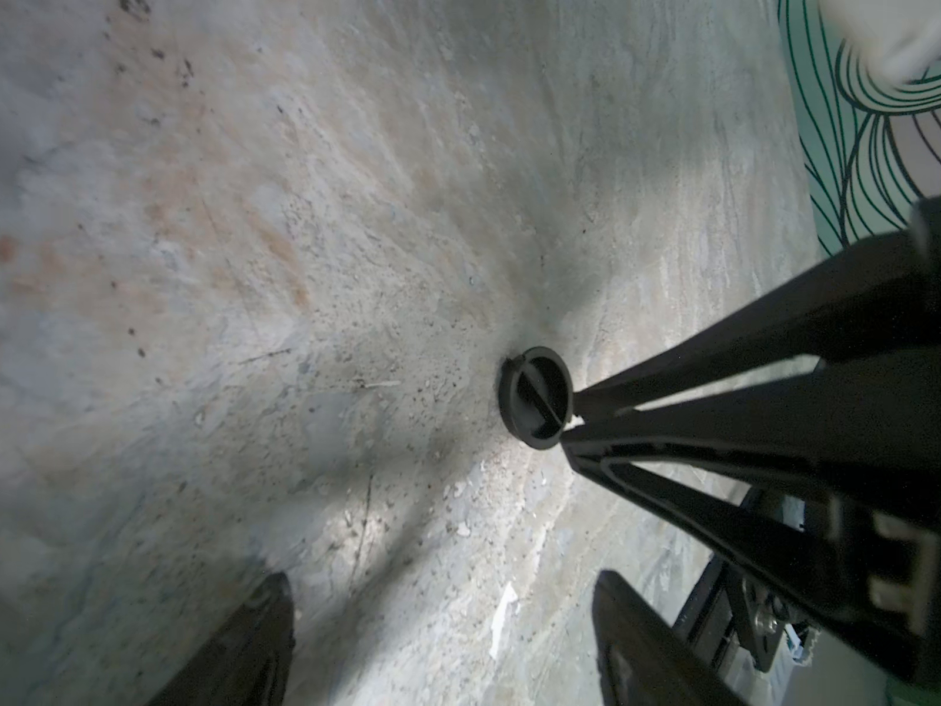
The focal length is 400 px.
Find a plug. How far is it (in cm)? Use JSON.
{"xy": [537, 396], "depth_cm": 15.1}
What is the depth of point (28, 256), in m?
0.079
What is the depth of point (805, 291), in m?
0.093
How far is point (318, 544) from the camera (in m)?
0.108
